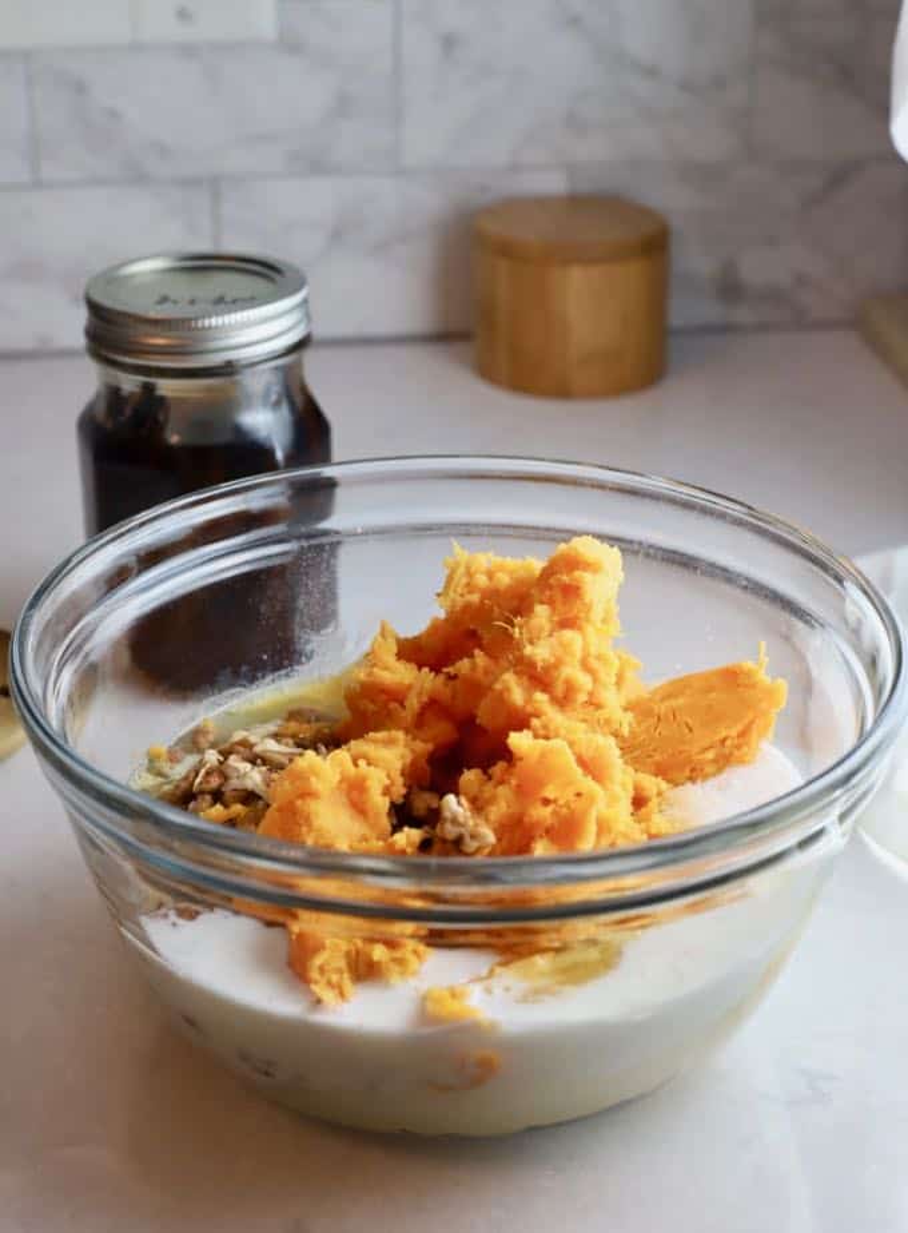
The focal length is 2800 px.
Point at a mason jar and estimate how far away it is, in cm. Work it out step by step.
Pixel: (210, 433)
Opposite edges: (182, 257), (242, 681)
Size in pixels = √((242 − 182)² + (681 − 257)²) = 428 px
Physical size ≈ 13.9 cm
Distance = focal length × physical size ÷ size in pixels = 2800 × 13.9 ÷ 428 = 90.9 cm
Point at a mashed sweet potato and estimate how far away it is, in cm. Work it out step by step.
Pixel: (508, 736)
Opposite edges: (275, 836), (760, 656)
Size in pixels = √((760 − 275)² + (836 − 656)²) = 517 px
Physical size ≈ 13.7 cm
Distance = focal length × physical size ÷ size in pixels = 2800 × 13.7 ÷ 517 = 74.2 cm
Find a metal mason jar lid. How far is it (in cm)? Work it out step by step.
Pixel: (195, 311)
Opposite edges: (88, 317), (307, 303)
Size in pixels = √((307 − 88)² + (317 − 303)²) = 219 px
Physical size ≈ 7.1 cm
Distance = focal length × physical size ÷ size in pixels = 2800 × 7.1 ÷ 219 = 90.8 cm
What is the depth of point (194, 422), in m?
0.91
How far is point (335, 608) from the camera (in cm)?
86.6
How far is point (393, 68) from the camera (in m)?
1.19
